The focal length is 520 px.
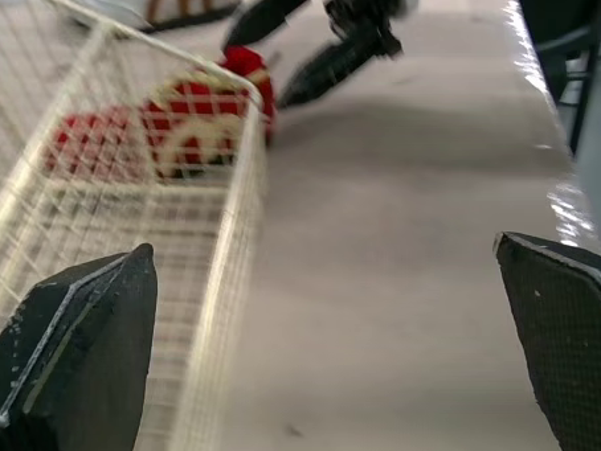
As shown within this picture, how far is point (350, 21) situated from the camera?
321 millimetres

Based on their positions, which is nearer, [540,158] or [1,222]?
[1,222]

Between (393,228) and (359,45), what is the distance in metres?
0.111

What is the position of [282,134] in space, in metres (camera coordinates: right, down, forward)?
(-0.013, -0.066, 0.374)

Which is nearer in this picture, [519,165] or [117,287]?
[117,287]

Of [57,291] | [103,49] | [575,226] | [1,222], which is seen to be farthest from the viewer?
[575,226]

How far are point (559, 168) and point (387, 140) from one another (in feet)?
0.378

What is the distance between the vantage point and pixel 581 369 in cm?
7.6

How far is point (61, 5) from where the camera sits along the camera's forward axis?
21.8cm

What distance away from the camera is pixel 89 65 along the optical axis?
21.5 cm

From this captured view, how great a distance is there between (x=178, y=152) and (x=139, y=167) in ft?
0.088

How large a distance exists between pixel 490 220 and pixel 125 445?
289 mm

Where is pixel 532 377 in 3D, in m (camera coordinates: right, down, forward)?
(0.040, 0.026, 0.092)

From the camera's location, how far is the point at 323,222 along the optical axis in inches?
12.72

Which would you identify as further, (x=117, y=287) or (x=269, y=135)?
(x=269, y=135)

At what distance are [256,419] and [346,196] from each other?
0.152 m

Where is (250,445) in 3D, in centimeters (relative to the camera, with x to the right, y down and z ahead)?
(-2.3, 10.2, 23.9)

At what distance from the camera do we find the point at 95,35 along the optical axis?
0.222 meters

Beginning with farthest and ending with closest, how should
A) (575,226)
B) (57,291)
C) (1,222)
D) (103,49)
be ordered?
1. (575,226)
2. (103,49)
3. (1,222)
4. (57,291)

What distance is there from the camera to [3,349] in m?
0.060

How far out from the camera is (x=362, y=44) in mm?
312

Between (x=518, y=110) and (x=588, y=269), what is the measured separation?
35.0 centimetres

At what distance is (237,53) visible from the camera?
338 millimetres
